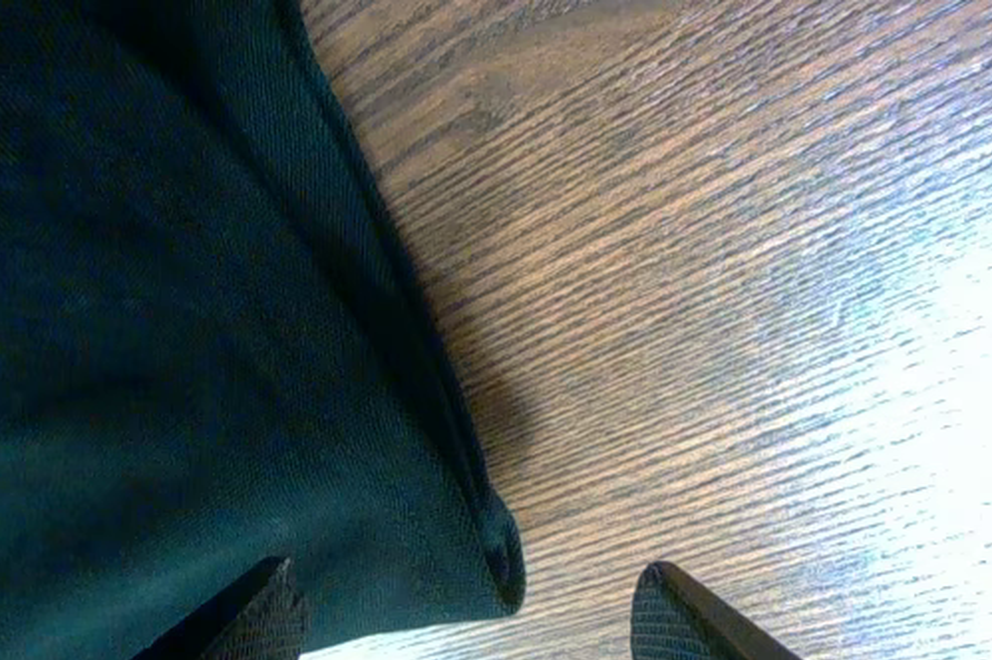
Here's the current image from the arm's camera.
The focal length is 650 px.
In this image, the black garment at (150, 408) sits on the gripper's left.
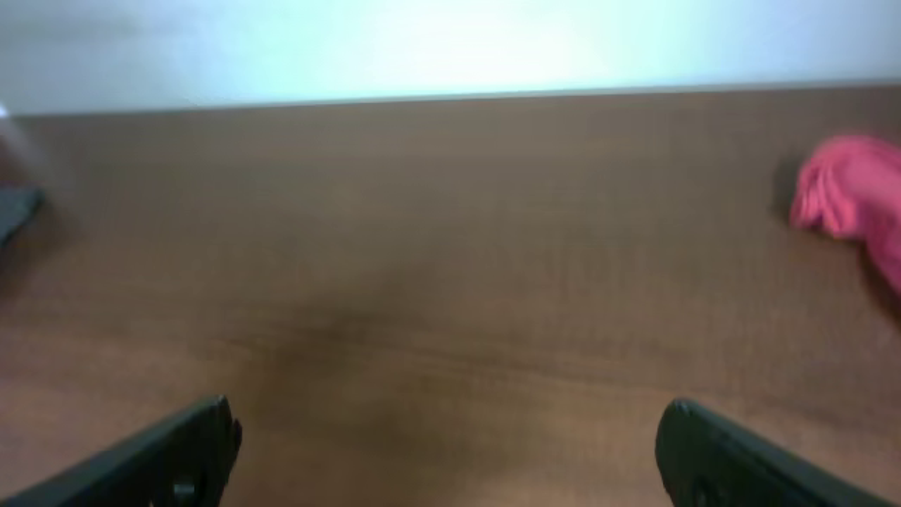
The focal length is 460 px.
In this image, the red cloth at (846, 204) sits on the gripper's right.
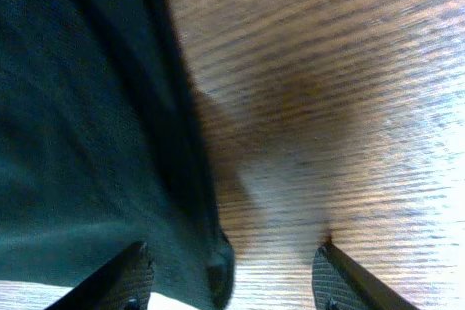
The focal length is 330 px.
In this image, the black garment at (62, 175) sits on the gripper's left.
